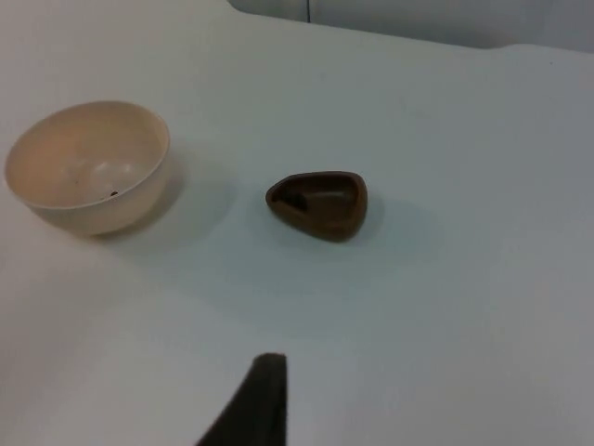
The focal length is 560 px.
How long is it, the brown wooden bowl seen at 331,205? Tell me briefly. Around 9.4 cm long.
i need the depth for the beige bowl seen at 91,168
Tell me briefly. About 57.5 cm from the camera.
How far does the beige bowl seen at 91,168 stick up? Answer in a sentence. It stands 6.6 cm high.
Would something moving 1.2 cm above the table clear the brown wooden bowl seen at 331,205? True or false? false
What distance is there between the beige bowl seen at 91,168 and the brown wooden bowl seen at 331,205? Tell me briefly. 24.7 cm
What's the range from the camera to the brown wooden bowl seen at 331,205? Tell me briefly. About 52.9 cm.
